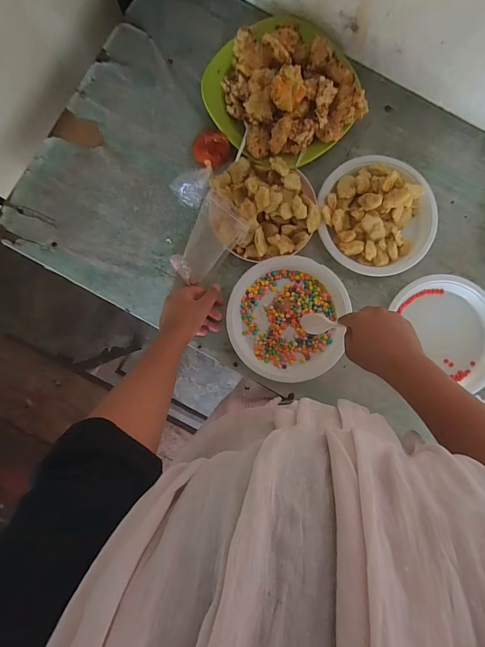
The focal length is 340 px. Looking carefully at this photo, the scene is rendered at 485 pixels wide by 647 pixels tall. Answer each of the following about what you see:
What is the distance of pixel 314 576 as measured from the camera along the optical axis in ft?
0.53

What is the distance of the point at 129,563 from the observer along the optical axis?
0.603 ft

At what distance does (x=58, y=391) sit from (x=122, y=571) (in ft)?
2.40

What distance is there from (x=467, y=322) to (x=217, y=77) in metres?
0.61

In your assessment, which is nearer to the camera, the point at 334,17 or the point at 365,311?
the point at 365,311

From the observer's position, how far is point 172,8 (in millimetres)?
621

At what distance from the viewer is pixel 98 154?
0.60m

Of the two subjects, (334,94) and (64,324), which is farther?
(64,324)

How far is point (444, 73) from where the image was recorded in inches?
21.73

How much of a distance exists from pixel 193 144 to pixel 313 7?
0.30 m

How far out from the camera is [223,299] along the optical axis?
0.58 m

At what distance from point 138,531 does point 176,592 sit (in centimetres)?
6.1

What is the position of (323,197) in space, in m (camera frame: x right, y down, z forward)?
(0.139, -0.215, 0.577)

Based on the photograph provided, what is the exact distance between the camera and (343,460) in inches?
8.44

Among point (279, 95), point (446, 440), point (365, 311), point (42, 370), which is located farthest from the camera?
point (42, 370)

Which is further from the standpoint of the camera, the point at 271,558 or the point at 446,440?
the point at 446,440

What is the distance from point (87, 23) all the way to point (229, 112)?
371mm

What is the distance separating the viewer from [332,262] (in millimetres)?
586

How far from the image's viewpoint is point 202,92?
584 mm

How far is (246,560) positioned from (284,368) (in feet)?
1.40

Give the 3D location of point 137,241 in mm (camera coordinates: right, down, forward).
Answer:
(-180, -142, 592)

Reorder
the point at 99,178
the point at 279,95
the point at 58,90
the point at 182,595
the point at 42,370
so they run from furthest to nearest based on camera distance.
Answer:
the point at 42,370
the point at 58,90
the point at 99,178
the point at 279,95
the point at 182,595

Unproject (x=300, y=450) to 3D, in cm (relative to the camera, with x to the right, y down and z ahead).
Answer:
(4.1, 8.8, 23.6)
